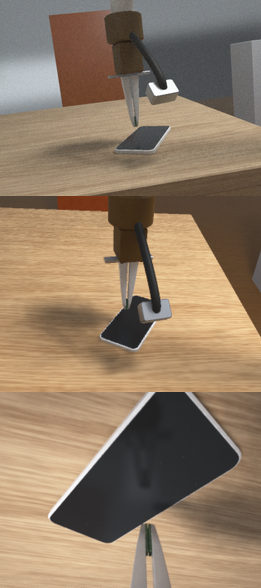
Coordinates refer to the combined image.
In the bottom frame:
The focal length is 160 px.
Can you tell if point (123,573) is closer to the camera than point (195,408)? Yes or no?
no

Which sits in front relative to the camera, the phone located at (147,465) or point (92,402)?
point (92,402)

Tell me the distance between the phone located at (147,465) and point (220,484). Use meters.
0.067 m

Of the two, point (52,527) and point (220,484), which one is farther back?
point (52,527)

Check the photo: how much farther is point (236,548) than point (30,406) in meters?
0.115 m

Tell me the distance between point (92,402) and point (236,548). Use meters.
0.232 m

